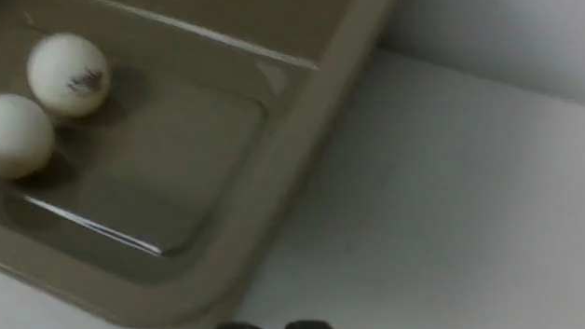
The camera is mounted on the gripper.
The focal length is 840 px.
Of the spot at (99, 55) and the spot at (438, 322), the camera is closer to the spot at (438, 322).
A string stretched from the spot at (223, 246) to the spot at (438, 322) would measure 121 mm.
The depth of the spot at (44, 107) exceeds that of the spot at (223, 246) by 174 mm.
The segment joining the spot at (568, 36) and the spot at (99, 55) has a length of 231 mm.
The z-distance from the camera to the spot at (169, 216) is 402 mm.
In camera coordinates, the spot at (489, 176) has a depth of 400 mm.
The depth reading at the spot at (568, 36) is 406 mm.
